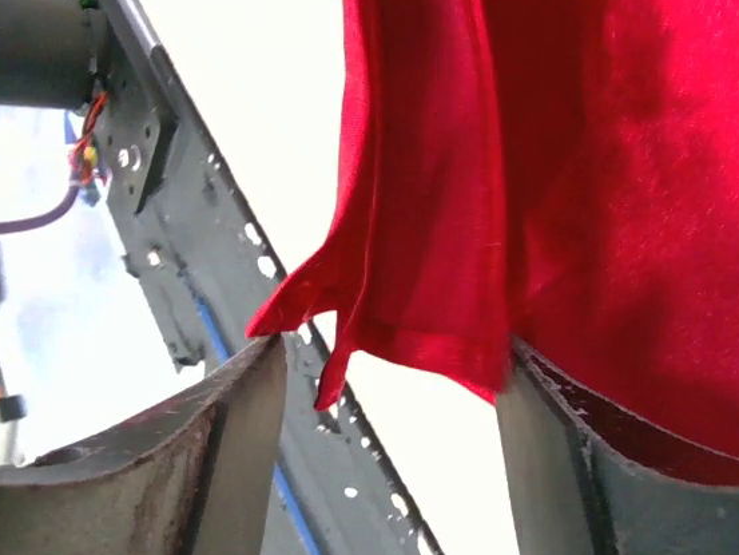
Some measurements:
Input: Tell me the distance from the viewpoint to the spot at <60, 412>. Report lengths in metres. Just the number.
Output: 0.526
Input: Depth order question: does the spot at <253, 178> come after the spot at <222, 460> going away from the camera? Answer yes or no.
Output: Yes
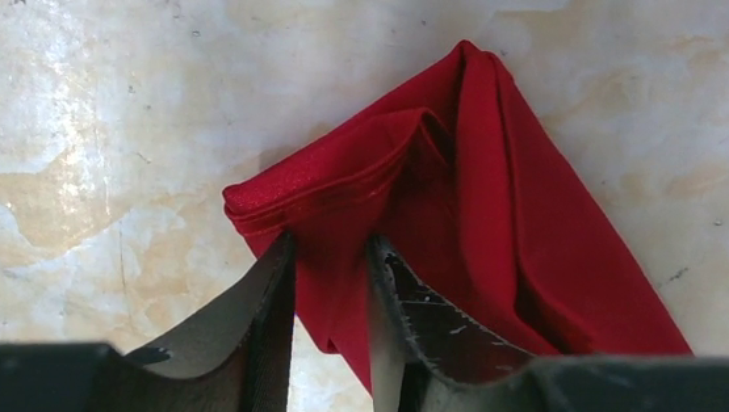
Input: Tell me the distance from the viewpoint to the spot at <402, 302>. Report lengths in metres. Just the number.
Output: 0.099
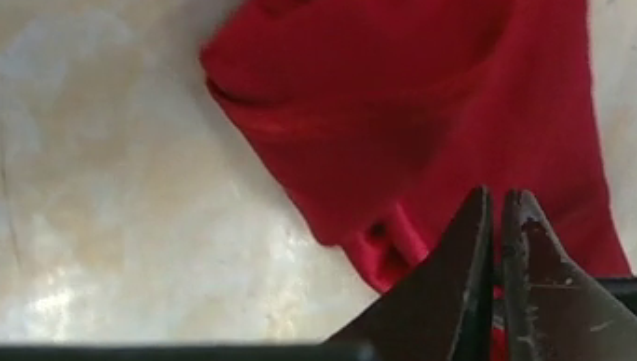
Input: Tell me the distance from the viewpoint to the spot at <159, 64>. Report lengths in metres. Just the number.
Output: 0.142
